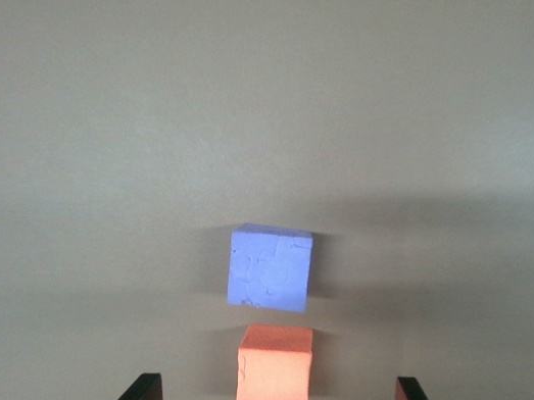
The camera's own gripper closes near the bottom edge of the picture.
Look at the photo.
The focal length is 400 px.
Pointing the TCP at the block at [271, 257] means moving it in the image up.
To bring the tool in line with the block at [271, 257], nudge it left.
